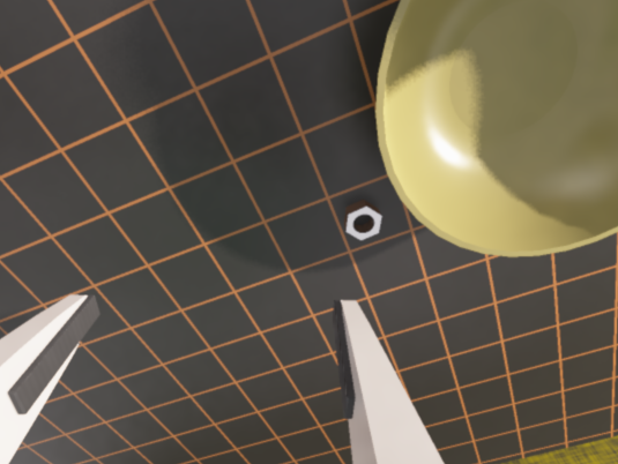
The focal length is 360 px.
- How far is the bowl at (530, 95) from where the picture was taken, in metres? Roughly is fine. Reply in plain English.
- Seen from the camera, the bowl at (530, 95) lies at a depth of 0.18 m.
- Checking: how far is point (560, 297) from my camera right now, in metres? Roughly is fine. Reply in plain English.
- Relative to the camera, point (560, 297) sits at a depth of 0.26 m.
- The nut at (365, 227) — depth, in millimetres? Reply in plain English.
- The camera is separated from the nut at (365, 227) by 216 mm.
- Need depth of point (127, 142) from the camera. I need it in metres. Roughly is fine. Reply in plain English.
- The camera sees point (127, 142) at a depth of 0.19 m.
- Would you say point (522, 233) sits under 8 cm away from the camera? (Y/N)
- N.
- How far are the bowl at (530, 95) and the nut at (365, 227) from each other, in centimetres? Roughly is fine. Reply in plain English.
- The direct distance between the bowl at (530, 95) and the nut at (365, 227) works out to 11 cm.
